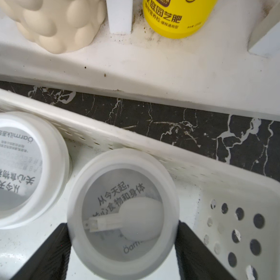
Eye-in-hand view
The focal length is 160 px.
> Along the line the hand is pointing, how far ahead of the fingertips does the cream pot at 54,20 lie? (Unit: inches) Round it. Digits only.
4
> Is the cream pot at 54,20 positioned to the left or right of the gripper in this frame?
left
